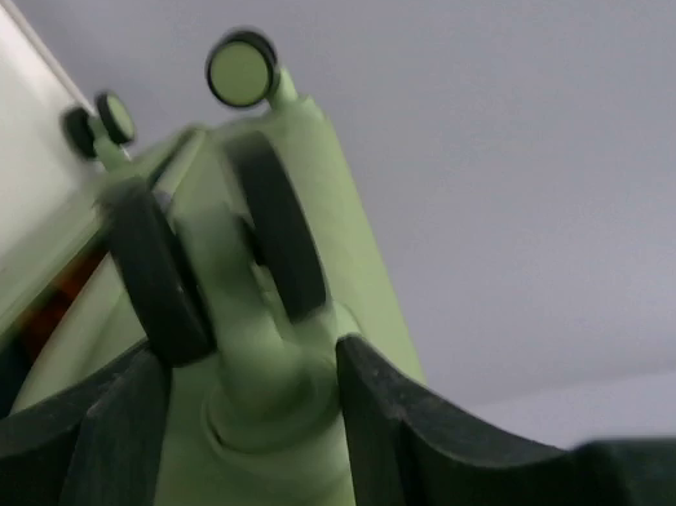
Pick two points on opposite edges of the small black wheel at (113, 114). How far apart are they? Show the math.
Actual span ~ 5.3 cm
Endpoints: (102, 91), (128, 142)
Span in the image = sqrt((128 - 102)**2 + (142 - 91)**2) = 57 px
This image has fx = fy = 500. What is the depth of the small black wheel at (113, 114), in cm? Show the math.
Distance = focal length * actual span / span in the image = 500 * 5.3 / 57 = 46.5 cm
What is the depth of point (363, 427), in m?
0.11
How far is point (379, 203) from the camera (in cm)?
64.2
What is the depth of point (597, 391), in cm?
93.1
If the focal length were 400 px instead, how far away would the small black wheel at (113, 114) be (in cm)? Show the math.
Distance = focal length * actual span / span in the image = 400 * 5.3 / 57 = 37.2 cm
